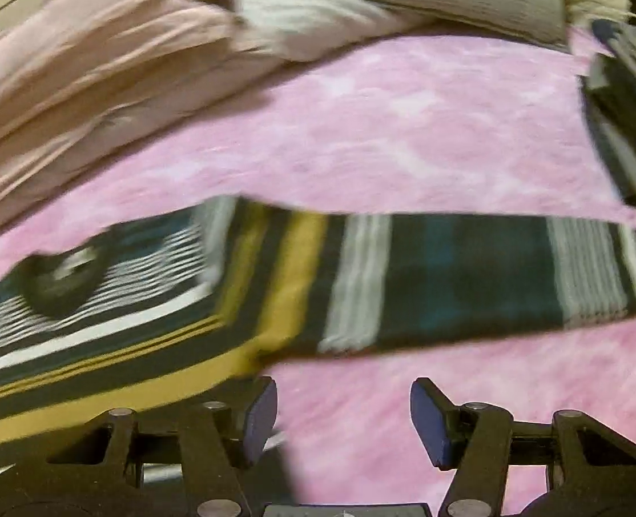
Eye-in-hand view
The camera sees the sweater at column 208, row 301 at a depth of 37 centimeters.
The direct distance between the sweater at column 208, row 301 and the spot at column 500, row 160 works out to 34 centimeters.
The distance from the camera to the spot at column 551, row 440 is 7 centimeters.
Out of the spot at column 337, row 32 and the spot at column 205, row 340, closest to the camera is the spot at column 205, row 340.
